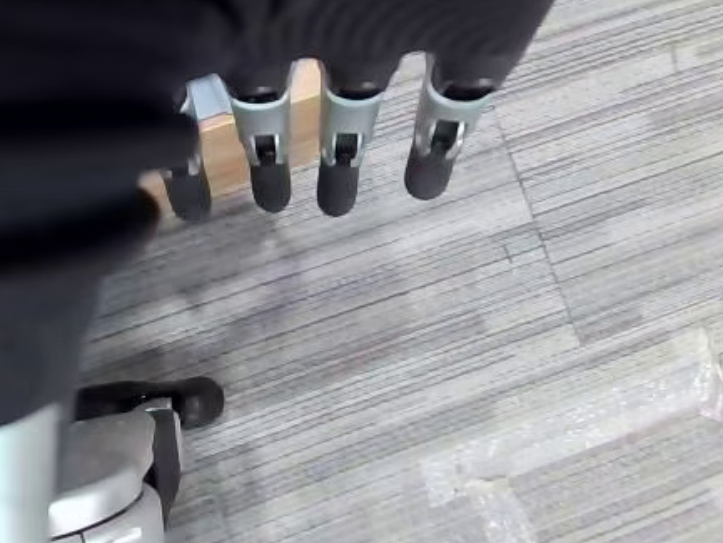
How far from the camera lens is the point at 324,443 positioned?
600mm

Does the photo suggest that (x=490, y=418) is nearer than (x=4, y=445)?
No

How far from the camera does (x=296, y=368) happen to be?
1.965ft

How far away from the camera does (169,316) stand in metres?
0.570

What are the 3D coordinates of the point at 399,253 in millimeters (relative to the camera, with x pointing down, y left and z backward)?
(-22, -43, -637)

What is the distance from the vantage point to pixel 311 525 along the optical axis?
1.938ft

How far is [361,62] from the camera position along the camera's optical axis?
9.5 cm

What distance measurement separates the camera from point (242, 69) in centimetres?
8.2

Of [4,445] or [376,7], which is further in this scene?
[4,445]

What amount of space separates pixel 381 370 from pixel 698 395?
0.374 m

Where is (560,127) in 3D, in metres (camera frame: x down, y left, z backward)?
(-0.173, -0.233, -0.688)

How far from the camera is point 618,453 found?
2.195ft

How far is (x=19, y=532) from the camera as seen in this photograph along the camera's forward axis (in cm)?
15.3

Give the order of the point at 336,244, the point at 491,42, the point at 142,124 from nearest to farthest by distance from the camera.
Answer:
the point at 142,124, the point at 491,42, the point at 336,244

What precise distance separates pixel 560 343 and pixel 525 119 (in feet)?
0.885

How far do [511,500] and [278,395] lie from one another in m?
0.292

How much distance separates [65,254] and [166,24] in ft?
0.222

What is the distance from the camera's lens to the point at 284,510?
0.584 meters

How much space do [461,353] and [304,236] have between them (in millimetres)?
228

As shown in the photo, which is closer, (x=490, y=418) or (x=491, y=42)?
(x=491, y=42)

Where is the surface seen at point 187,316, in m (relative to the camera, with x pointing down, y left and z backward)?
(0.052, 0.197, -0.576)

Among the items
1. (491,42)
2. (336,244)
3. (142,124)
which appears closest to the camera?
(142,124)

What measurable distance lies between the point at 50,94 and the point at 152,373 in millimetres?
533
